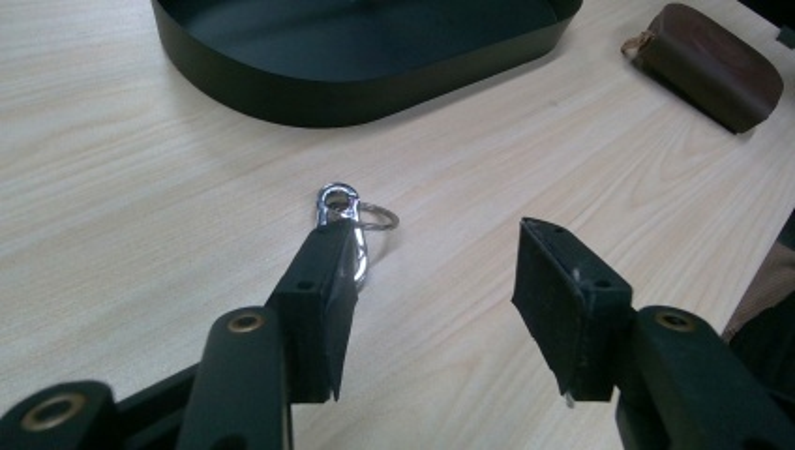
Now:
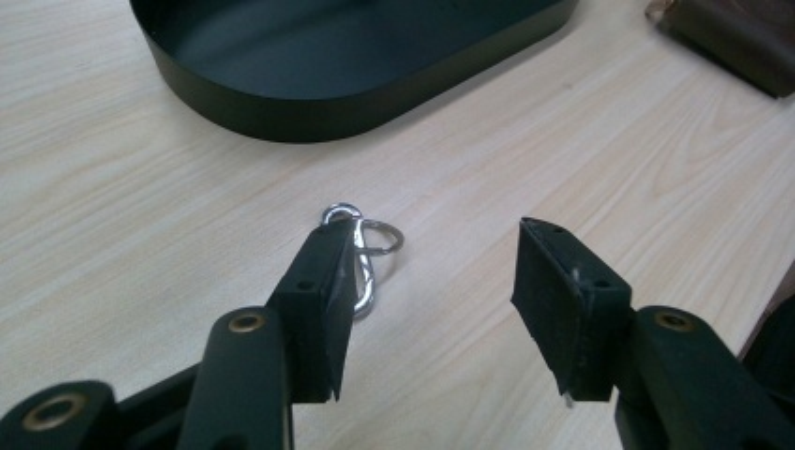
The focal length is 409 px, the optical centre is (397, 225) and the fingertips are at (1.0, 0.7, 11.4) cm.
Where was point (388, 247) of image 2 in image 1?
[382, 226]
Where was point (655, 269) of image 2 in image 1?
[634, 270]
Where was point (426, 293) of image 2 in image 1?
[417, 276]
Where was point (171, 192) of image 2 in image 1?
[166, 159]
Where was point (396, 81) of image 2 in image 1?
[397, 75]
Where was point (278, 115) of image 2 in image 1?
[281, 93]
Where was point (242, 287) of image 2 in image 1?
[234, 255]
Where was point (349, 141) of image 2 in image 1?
[347, 130]
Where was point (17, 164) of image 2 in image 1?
[4, 117]
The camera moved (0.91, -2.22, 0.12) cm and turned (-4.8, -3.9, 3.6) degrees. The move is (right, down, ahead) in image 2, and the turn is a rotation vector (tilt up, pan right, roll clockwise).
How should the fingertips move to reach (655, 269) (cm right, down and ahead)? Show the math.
In image 1: (634, 270)
Lens distortion: small
Corrected for the turn = (634, 270) rotated by (4.8, 3.9, -3.6) degrees = (673, 220)
Parallax in y = 220 - 269 = -49 px
Pixels from centre = 220 - 225 = -5 px
Depth = (focal length * move down - pixels from centre * move ahead) / parallax = (409 * (-2.22) - (-5) * 0.12) / (-49) = (-907.98 - (-0.6)) / (-49) = -907.38 / (-49) = 18.5 cm
Right of the camera = (x - centre x) * depth / focal length = (655 - 397) * 18.5 / 409 = 11.7 cm
Down from the camera = (y - centre y) * depth / focal length = (269 - 225) * 18.5 / 409 = 2.0 cm
Offset = (right, down, depth) - fingertips = (11.7, 2.0, 18.5) - (1.0, 0.7, 11.4) = (10.7, 1.3, 7.1) cm
Would closing now pinch that exact spot? no
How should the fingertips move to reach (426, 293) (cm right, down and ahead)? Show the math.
In image 1: (417, 276)
Lens distortion: small
Corrected for the turn = (417, 276) rotated by (4.8, 3.9, -3.6) degrees = (447, 239)
Parallax in y = 239 - 293 = -54 px
Pixels from centre = 239 - 225 = 14 px
Depth = (focal length * move down - pixels from centre * move ahead) / parallax = (409 * (-2.22) - 14 * 0.12) / (-54) = (-907.98 - 1.68) / (-54) = -909.66 / (-54) = 16.8 cm
Right of the camera = (x - centre x) * depth / focal length = (426 - 397) * 16.8 / 409 = 1.2 cm
Down from the camera = (y - centre y) * depth / focal length = (293 - 225) * 16.8 / 409 = 2.8 cm
Offset = (right, down, depth) - fingertips = (1.2, 2.8, 16.8) - (1.0, 0.7, 11.4) = (0.2, 2.1, 5.4) cm
Would closing now pinch that exact spot? no
